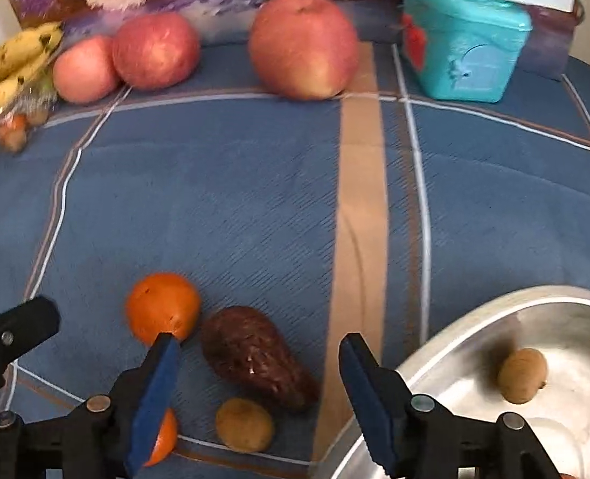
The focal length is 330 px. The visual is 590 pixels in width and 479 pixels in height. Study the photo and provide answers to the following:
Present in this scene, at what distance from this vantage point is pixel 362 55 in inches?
9.52

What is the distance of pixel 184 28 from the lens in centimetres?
21.3

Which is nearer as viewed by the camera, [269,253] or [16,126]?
[269,253]

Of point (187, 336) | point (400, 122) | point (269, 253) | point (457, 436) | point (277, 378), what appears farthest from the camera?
point (400, 122)

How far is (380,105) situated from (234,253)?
0.139 m

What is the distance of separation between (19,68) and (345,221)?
337mm

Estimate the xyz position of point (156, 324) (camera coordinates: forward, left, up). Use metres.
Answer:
(0.132, 0.060, -0.037)

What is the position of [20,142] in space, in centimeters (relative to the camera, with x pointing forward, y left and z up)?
(23.3, 26.6, 10.2)

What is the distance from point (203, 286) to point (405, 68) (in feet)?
0.733

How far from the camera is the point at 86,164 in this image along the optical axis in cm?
21.0

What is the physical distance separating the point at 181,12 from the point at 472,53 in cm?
24.5

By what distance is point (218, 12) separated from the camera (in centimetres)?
24.1

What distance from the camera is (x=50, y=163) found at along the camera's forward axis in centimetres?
22.0

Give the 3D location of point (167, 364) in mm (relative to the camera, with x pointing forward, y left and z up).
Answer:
(90, 38, -38)

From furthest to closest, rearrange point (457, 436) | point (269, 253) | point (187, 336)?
1. point (269, 253)
2. point (187, 336)
3. point (457, 436)

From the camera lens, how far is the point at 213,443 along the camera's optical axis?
12.8 cm

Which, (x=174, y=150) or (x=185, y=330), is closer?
(x=185, y=330)

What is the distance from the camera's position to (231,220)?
0.567 ft

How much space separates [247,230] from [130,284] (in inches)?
2.85

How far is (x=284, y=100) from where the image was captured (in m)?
0.214

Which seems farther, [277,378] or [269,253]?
[269,253]

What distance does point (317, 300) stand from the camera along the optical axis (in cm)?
15.1

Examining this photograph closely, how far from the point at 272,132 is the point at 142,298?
0.416 ft
